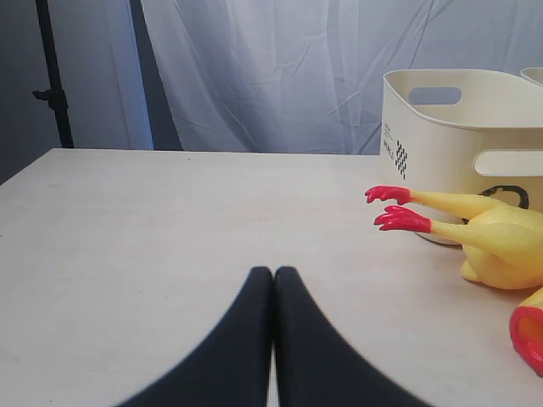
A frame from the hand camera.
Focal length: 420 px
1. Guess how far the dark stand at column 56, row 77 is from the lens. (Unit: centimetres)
76.1 centimetres
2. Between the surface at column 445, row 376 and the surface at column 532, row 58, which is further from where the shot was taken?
The surface at column 532, row 58
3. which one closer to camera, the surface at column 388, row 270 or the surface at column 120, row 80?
The surface at column 388, row 270
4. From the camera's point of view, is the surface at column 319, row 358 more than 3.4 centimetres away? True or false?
True
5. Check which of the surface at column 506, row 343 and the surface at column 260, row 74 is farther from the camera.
The surface at column 260, row 74
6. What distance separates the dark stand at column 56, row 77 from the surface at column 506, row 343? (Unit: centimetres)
78.3 centimetres
